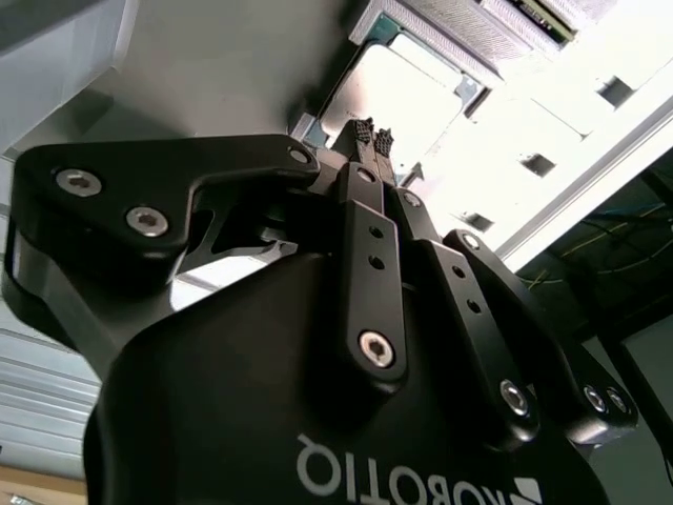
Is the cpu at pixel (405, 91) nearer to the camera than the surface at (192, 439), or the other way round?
surface at (192, 439)
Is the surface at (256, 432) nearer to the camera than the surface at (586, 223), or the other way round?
surface at (256, 432)
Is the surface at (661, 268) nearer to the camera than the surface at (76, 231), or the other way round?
surface at (76, 231)
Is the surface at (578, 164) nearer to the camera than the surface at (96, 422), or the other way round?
surface at (96, 422)
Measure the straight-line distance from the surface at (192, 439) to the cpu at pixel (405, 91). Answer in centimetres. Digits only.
13.8
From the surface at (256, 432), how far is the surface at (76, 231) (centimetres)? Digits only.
4.5
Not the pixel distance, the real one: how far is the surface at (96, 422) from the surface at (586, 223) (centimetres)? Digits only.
136.5
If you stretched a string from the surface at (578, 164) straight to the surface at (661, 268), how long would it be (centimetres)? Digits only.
146.8
